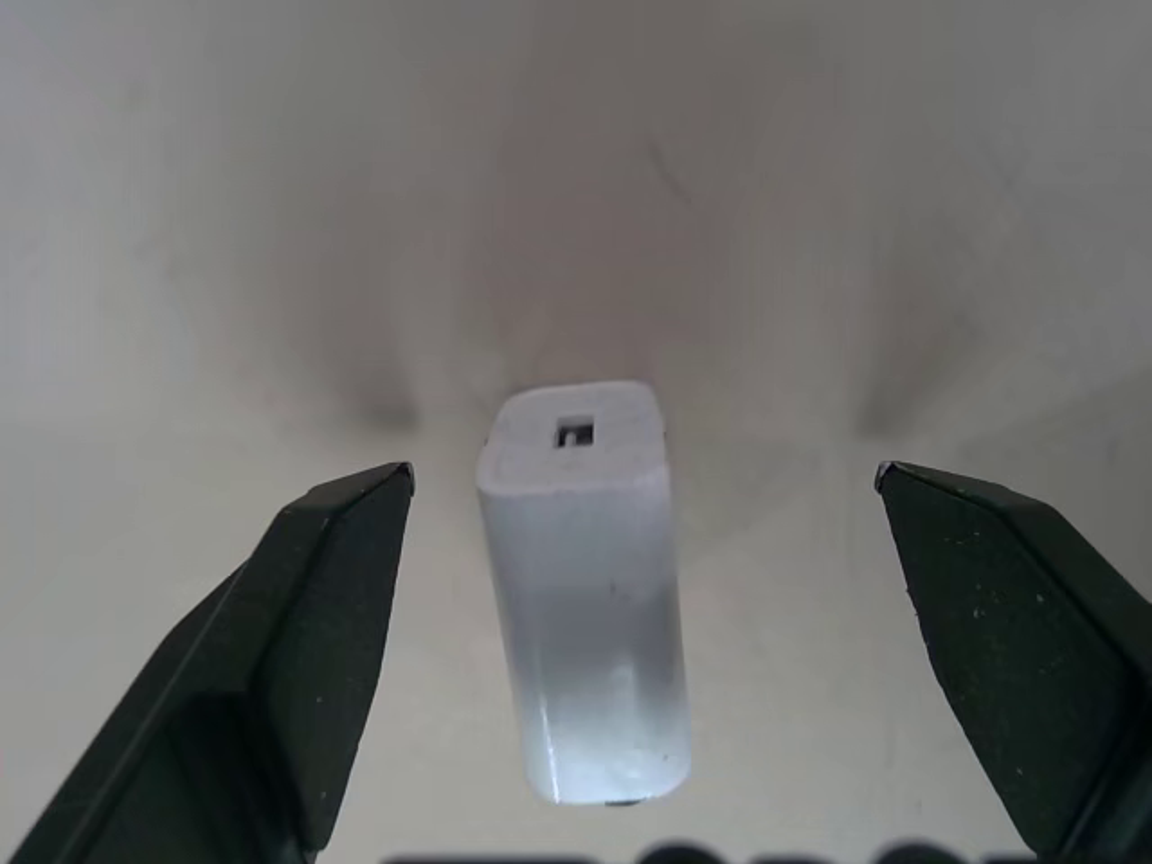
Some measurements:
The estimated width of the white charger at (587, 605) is 25 millimeters.
